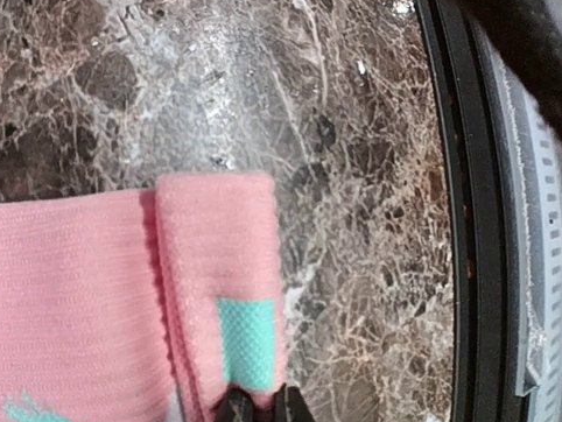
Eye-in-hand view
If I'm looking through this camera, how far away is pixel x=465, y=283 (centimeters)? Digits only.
15.8

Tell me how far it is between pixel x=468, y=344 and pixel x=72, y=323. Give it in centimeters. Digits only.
15.4

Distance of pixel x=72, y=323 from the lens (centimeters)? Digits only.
7.6

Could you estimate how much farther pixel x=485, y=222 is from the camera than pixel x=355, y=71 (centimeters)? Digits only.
3.2

